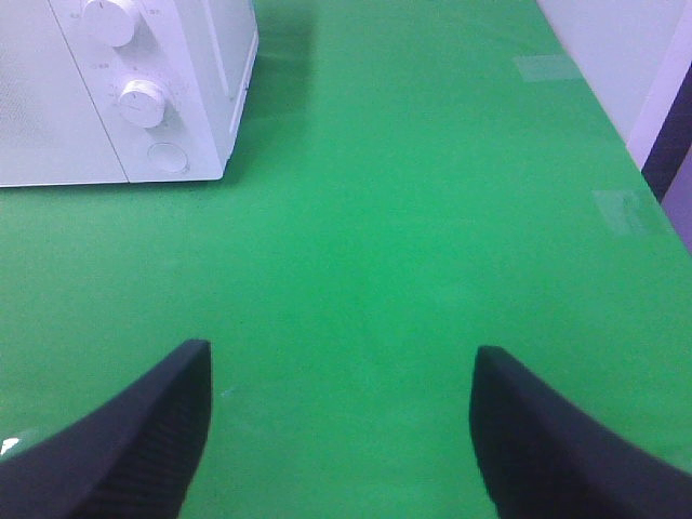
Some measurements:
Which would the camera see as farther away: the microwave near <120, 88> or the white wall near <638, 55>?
That would be the white wall.
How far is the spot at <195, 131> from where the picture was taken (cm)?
Close to 48.5 cm.
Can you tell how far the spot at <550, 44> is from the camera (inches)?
Its depth is about 27.0 in.
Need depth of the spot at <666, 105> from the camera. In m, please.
Somewhere near 0.514 m.
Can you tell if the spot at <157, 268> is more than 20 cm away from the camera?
Yes.
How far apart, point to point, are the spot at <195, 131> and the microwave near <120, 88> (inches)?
Roughly 2.7 in.
